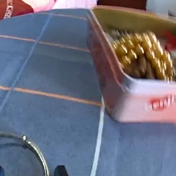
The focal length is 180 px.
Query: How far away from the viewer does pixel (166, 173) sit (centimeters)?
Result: 13.0
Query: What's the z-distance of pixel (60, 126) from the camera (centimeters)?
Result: 14.5
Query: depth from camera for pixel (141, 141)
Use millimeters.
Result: 147
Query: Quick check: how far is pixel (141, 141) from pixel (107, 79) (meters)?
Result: 0.062
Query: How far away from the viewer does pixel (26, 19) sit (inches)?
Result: 10.6
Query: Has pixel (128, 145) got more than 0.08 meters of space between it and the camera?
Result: Yes.
